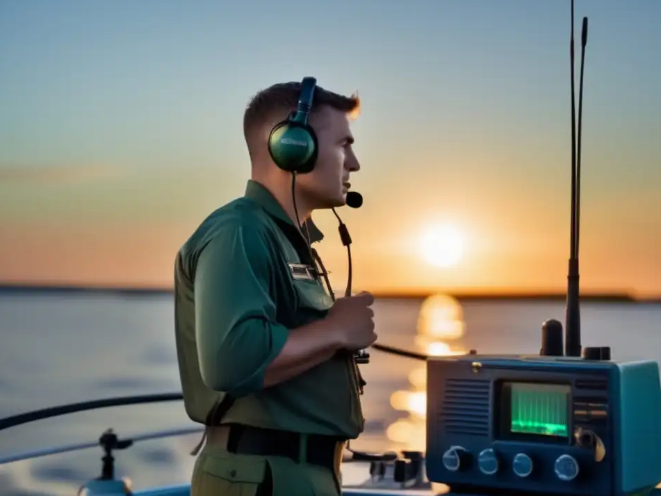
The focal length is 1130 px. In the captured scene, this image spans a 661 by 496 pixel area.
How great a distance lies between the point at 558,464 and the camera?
2006 millimetres

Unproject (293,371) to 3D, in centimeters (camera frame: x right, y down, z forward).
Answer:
(-6, 19, 175)

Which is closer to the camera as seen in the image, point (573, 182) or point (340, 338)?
point (340, 338)

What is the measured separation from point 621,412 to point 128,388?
20800mm

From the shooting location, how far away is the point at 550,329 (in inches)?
90.6

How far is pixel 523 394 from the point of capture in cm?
207

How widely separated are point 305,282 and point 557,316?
2.88 feet

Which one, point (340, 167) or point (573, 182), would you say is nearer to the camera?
point (340, 167)

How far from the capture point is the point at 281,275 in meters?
1.83

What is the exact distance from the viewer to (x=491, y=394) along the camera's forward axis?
210cm

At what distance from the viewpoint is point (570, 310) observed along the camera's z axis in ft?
7.60

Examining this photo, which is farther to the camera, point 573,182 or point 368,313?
point 573,182

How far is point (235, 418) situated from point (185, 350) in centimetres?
16

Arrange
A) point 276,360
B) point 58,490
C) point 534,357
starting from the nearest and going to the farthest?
point 276,360, point 534,357, point 58,490

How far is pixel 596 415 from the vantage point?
1982 millimetres

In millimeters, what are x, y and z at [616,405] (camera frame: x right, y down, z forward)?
(496, 273, 1966)

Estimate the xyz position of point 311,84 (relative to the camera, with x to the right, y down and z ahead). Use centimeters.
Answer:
(-3, -28, 193)

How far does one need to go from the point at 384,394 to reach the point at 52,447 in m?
14.9

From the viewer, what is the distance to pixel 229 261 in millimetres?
1709

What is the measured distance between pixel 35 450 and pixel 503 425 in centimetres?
113

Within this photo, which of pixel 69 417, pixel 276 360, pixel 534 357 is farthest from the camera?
pixel 69 417

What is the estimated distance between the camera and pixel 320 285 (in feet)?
6.45

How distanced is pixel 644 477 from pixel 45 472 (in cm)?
985
